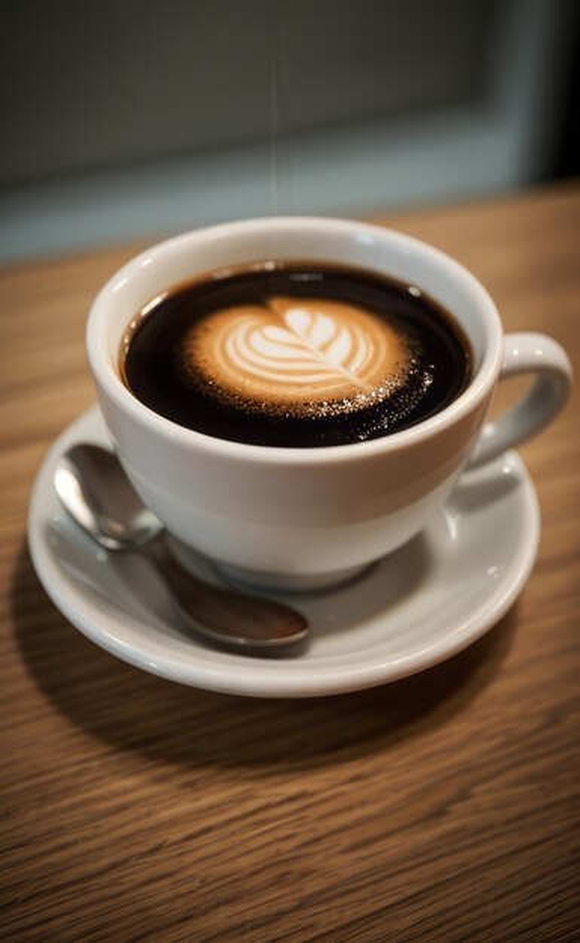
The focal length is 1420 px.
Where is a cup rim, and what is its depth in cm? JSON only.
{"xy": [291, 454], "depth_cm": 32.6}
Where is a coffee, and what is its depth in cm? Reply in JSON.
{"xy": [296, 356], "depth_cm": 38.5}
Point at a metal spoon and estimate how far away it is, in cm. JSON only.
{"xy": [145, 535], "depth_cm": 38.8}
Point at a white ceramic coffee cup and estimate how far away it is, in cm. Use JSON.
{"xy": [314, 484], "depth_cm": 33.0}
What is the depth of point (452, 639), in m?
0.34
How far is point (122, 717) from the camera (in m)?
0.35
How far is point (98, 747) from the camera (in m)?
0.34
